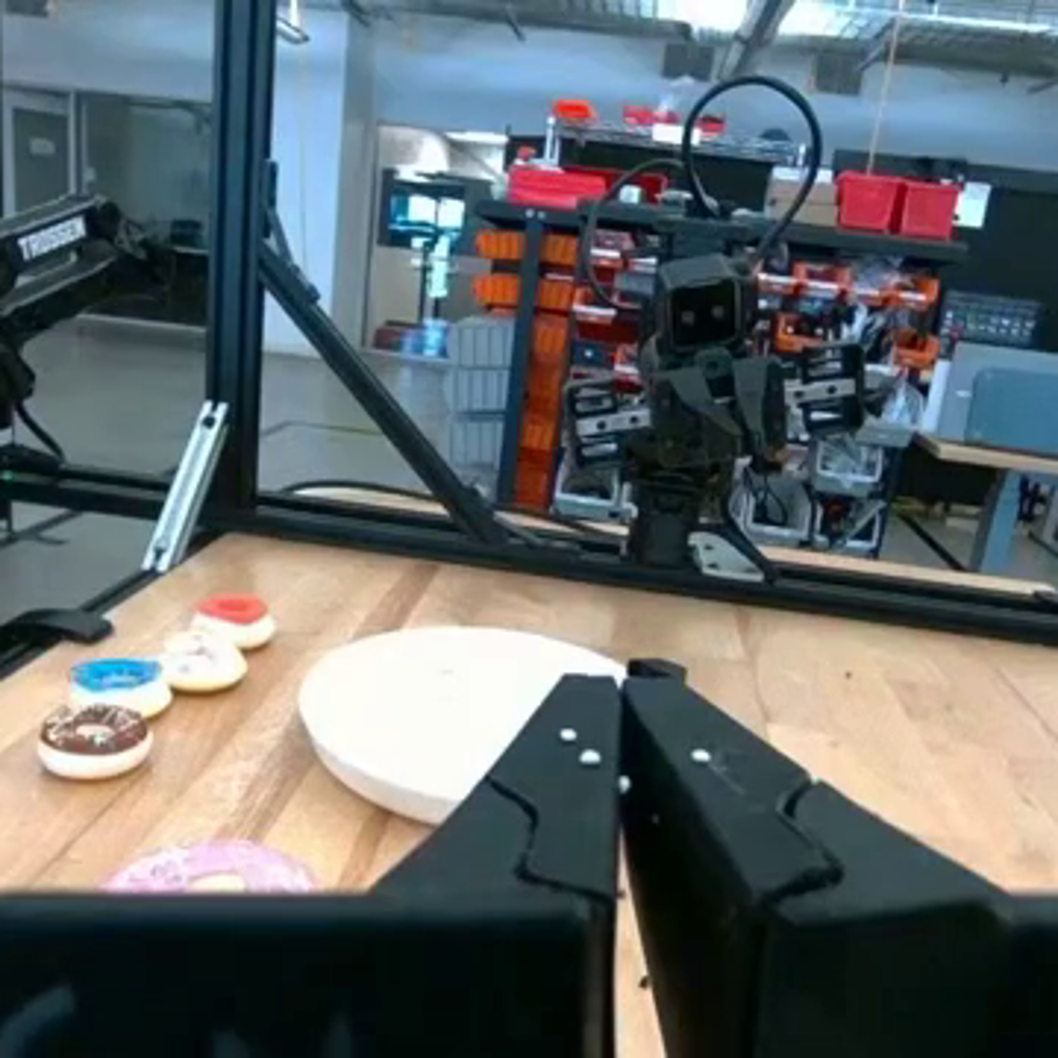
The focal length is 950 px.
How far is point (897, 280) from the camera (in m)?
2.307
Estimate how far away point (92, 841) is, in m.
0.383
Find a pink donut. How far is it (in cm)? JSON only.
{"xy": [186, 865], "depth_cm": 33.6}
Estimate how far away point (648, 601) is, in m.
0.738
